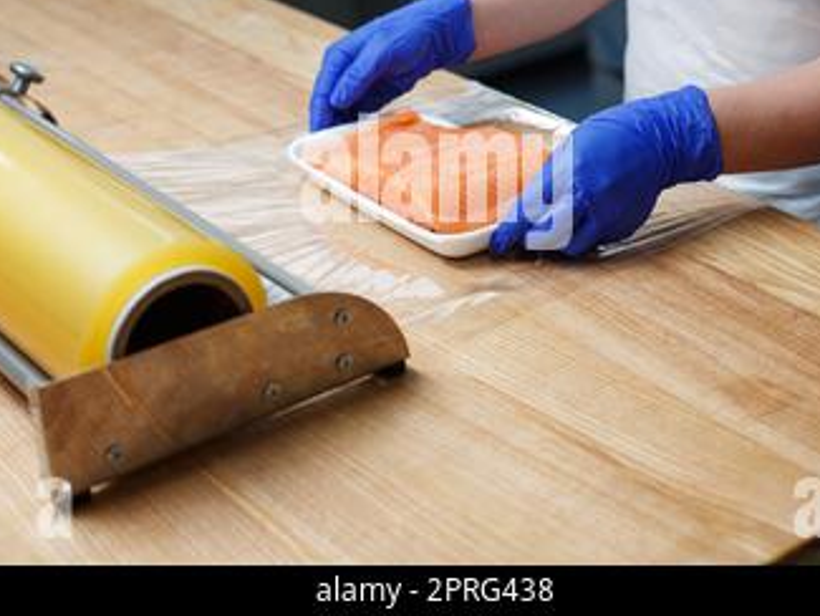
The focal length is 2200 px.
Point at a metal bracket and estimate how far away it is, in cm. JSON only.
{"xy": [208, 385], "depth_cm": 137.6}
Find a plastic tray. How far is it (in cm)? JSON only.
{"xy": [402, 223], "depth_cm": 163.4}
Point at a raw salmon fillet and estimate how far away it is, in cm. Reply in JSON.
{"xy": [435, 167], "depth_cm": 164.8}
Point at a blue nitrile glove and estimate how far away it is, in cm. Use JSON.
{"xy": [614, 175], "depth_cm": 158.7}
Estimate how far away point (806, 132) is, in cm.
169.2
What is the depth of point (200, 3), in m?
2.158
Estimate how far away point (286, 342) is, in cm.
140.5
